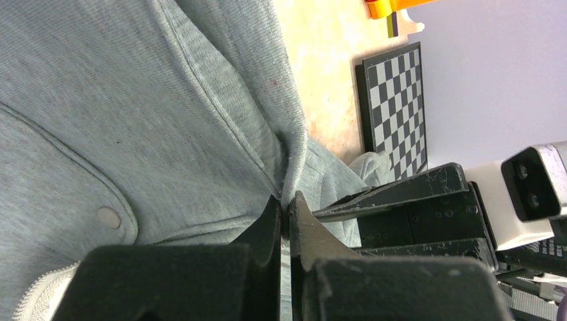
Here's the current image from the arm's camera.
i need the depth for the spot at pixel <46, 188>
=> 162 mm or so.
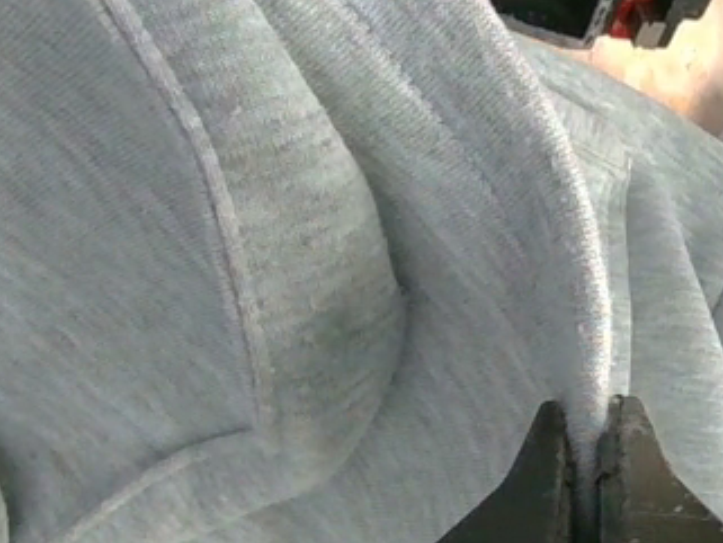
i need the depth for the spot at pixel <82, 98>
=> 157 mm or so.
